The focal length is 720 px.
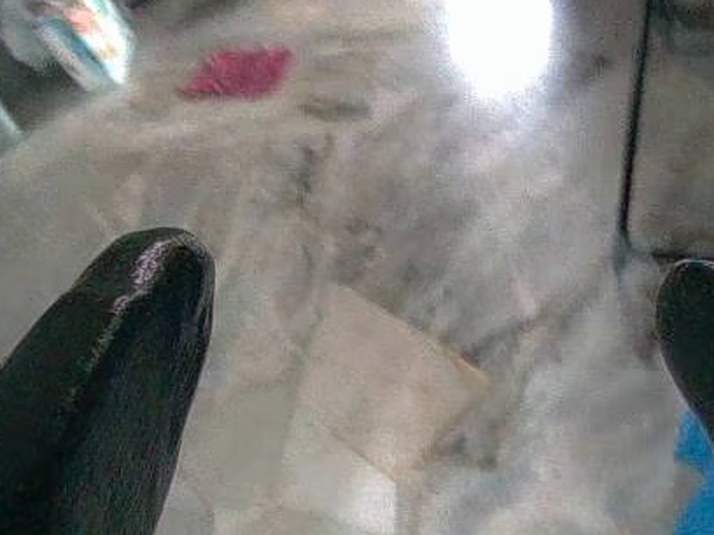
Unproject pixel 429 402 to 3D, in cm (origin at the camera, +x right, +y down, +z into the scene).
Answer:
(10.0, 18.5, 98.6)

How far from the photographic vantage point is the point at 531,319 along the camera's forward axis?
1.052 m

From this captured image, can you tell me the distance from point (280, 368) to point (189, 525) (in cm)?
24.9

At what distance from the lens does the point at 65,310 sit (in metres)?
0.076

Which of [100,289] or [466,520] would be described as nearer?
[100,289]

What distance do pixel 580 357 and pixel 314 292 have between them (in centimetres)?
43.4

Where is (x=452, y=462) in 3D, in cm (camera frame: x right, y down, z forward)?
(12.2, 24.9, 92.0)

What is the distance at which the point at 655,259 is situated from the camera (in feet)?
3.564

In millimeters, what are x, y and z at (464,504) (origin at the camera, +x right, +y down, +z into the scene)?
(131, 288, 878)

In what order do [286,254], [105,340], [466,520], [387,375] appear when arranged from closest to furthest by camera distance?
[105,340], [466,520], [387,375], [286,254]

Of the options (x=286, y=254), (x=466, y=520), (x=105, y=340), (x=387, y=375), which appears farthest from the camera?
(x=286, y=254)

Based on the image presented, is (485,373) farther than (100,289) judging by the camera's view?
Yes

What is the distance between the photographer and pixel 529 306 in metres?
1.069

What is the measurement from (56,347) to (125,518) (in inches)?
0.73

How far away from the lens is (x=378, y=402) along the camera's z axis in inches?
39.50

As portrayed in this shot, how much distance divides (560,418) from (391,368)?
24.9 cm

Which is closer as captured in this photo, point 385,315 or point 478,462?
point 478,462

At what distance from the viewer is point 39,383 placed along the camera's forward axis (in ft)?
0.215

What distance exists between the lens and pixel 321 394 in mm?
1033

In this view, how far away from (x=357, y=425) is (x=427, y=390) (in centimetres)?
10.7

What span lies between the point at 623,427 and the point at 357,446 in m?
0.345

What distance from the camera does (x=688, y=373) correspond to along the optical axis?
0.093 m

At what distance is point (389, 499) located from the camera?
902mm
